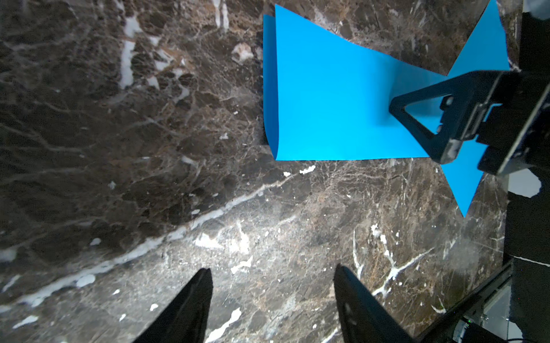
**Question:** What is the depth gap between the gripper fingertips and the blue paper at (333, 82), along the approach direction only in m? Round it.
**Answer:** 0.13

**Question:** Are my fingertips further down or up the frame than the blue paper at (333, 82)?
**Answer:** Down

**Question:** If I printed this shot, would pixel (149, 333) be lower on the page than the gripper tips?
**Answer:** Yep

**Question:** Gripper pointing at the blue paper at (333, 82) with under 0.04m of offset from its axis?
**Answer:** Nope

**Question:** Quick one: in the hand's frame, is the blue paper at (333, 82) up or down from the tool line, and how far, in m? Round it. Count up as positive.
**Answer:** 0.07

